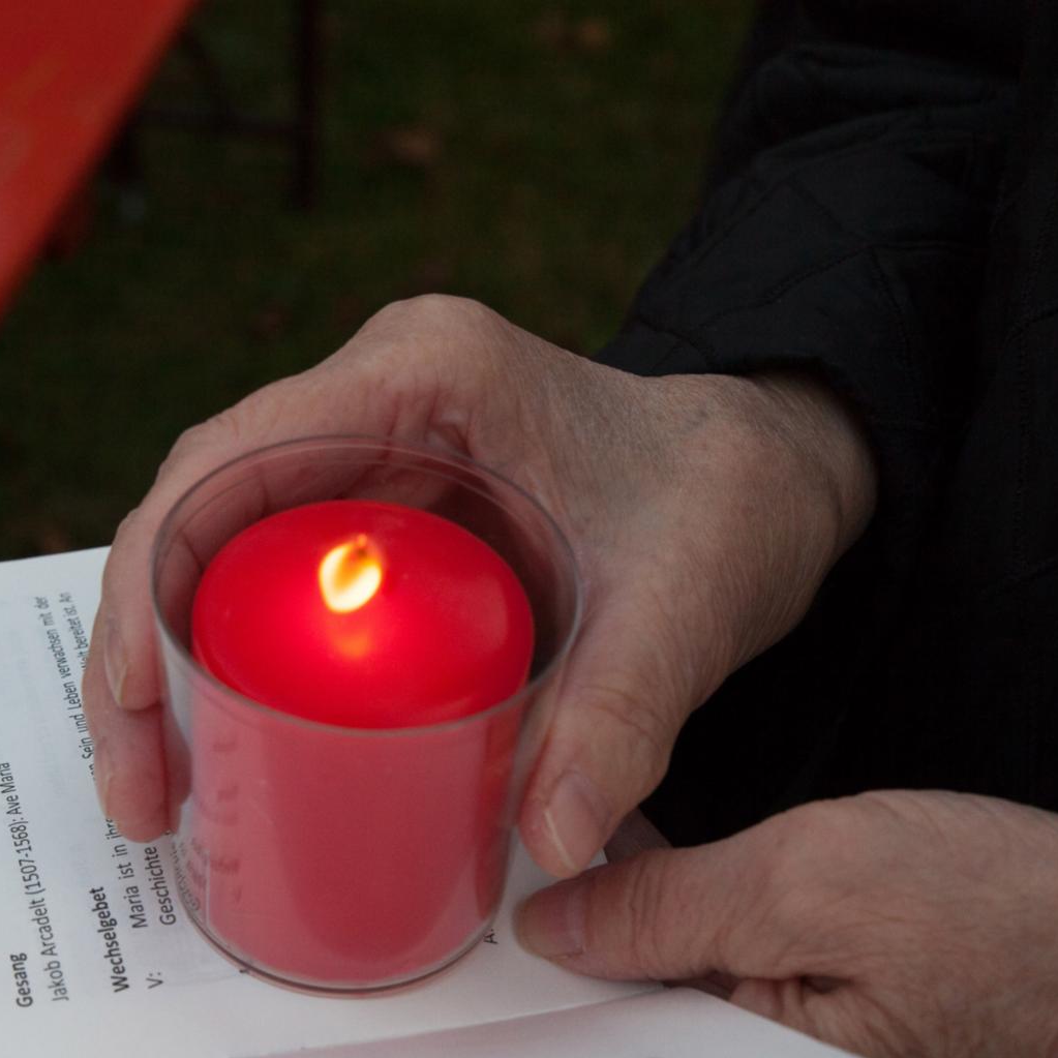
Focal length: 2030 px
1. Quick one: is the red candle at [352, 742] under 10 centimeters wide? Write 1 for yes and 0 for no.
1
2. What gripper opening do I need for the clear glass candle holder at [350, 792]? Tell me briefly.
Approximately 5.6 centimeters.
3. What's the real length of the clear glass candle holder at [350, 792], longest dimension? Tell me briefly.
Approximately 8.5 centimeters.
